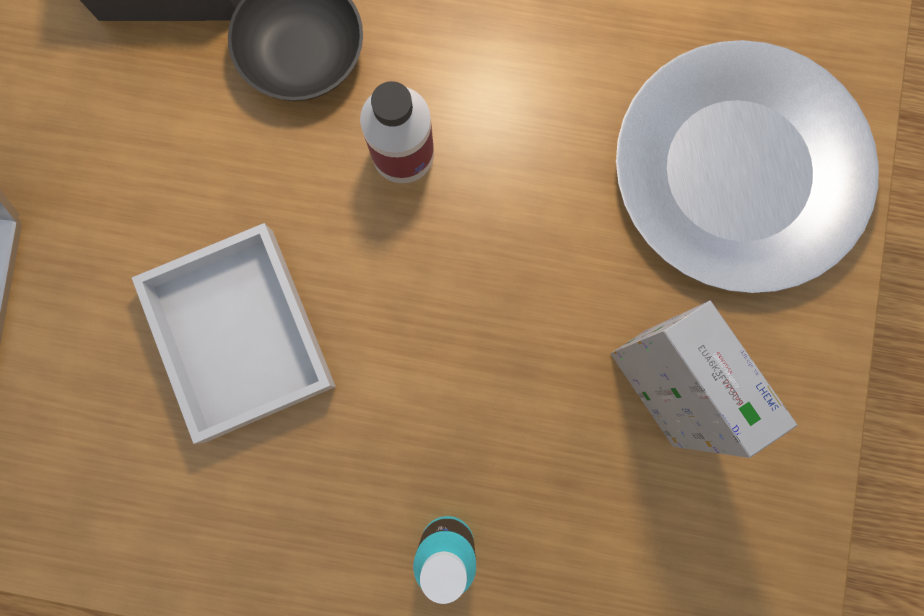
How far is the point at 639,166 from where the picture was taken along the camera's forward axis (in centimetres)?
64.9

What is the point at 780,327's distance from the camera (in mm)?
643

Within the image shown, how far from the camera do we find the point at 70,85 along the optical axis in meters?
0.674

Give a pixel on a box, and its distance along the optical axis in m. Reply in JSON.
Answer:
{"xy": [703, 385], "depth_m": 0.465}

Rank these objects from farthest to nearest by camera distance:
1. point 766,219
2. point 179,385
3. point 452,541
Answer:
1. point 766,219
2. point 179,385
3. point 452,541

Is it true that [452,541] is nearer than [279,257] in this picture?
Yes

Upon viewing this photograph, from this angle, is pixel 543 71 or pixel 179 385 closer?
pixel 179 385

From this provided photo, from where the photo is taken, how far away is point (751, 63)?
2.166 feet

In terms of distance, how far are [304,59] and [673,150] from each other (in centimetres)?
33.7

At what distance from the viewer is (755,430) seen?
461 mm

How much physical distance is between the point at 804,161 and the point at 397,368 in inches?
15.70

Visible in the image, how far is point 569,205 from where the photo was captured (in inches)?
25.90

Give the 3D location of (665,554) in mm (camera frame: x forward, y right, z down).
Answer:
(616, 166, 202)

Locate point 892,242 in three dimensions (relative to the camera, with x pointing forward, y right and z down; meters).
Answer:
(1.349, 0.772, -0.117)

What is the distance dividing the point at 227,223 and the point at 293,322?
10.7cm

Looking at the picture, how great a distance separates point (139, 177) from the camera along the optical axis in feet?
2.170

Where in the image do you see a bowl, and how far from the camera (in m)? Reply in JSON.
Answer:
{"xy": [295, 45], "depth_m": 0.675}

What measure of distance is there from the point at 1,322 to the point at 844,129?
74.1 cm

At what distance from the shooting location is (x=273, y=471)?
2.052 feet
